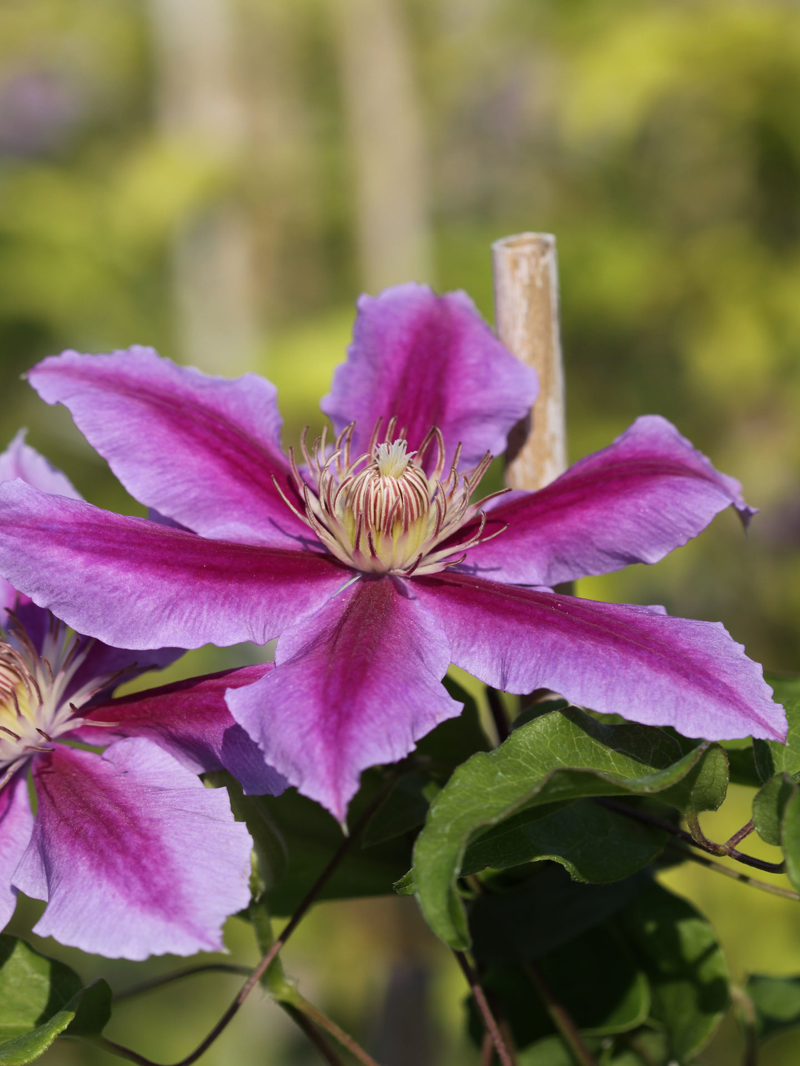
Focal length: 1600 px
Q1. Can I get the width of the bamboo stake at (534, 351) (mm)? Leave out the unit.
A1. 11

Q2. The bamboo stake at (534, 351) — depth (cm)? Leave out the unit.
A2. 36.8

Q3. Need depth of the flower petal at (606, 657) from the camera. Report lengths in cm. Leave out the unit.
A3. 28.1

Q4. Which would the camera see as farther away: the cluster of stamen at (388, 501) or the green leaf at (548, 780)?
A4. cluster of stamen

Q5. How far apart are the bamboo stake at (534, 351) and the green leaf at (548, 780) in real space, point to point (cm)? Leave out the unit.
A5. 14.1

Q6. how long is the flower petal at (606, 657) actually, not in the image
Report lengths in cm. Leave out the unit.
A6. 6.8

